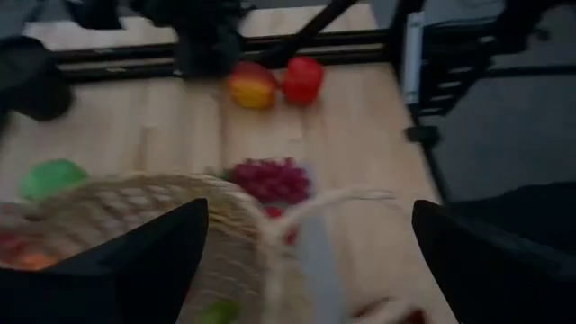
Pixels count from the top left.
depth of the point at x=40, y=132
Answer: 19.9 inches
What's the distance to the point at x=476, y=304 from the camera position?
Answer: 3.1 inches
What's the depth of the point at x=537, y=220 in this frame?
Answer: 17.4 inches
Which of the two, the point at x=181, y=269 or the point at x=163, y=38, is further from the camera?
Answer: the point at x=163, y=38
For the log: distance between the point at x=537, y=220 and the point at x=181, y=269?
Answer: 21.5 inches
